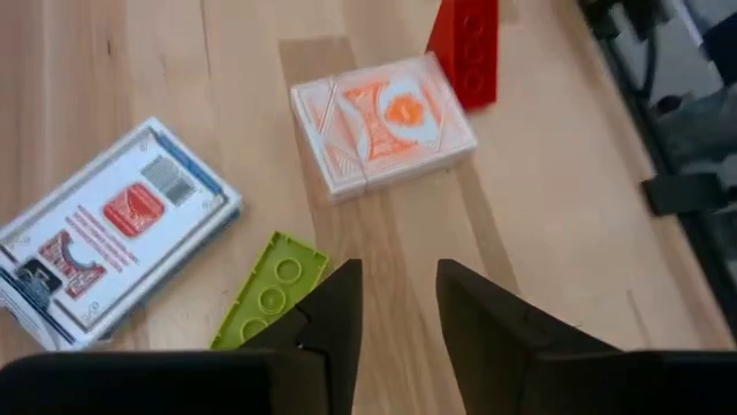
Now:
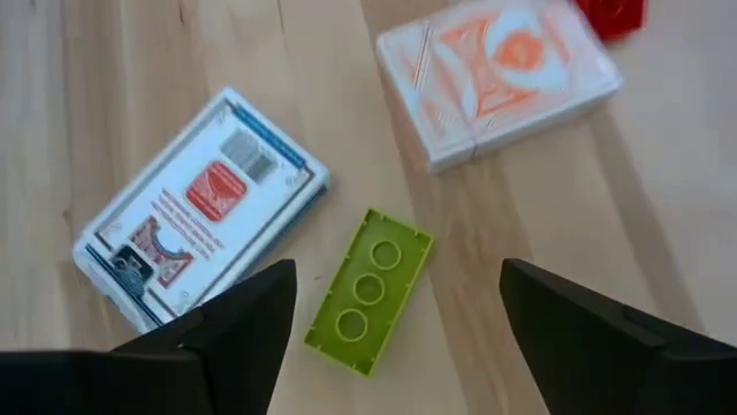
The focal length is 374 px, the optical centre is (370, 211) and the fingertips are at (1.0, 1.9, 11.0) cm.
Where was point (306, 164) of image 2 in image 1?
[222, 190]
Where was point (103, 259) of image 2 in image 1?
[5, 272]
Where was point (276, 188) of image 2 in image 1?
[193, 210]
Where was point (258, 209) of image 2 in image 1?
[174, 227]
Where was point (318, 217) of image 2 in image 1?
[230, 237]
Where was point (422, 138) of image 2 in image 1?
[323, 174]
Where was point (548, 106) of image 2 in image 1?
[424, 156]
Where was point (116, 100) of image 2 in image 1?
[31, 118]
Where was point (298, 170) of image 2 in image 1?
[214, 195]
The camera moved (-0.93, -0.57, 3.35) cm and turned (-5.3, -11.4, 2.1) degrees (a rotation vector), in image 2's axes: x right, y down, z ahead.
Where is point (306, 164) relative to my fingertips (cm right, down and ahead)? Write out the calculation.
In image 1: (222, 190)
Lens distortion: small
Corrected for the turn = (222, 190) rotated by (5.3, 11.4, -2.1) degrees = (301, 161)
Shift in x = 301 - 306 = -5 px, too small to triangulate
Depth by eye: about 16.3 cm
Right of the camera = (x - centre x) * depth / focal length = (306 - 370) * 16.3 / 374 = -2.8 cm
Down from the camera = (y - centre y) * depth / focal length = (164 - 211) * 16.3 / 374 = -2.0 cm
From the fingertips = (right, down, depth) - fingertips = (-2.8, -2.0, 16.3) - (1.0, 1.9, 11.0) = (-3.8, -3.9, 5.3) cm
Would closing now pinch that exact spot? no
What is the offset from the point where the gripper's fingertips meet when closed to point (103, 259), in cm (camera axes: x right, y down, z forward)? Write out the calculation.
In image 1: (5, 272)
Lens distortion: small
Corrected for the turn = (5, 272) rotated by (5.3, 11.4, -2.1) degrees = (132, 241)
Shift in x = 132 - 103 = 29 px
Pixels from centre = 132 - 370 = -238 px
Depth = (focal length * move right - pixels from centre * move ahead) / shift = (374 * (-0.93) - (-238) * 3.35) / 29 = (-347.82 - (-797.3)) / 29 = 449.48 / 29 = 15.5 cm
Right of the camera: about -11.2 cm
Down from the camera: about 2.1 cm
From the fingertips = (right, down, depth) - fingertips = (-11.2, 2.1, 15.5) - (1.0, 1.9, 11.0) = (-12.2, 0.2, 4.5) cm
Would closing now pinch that exact spot? no
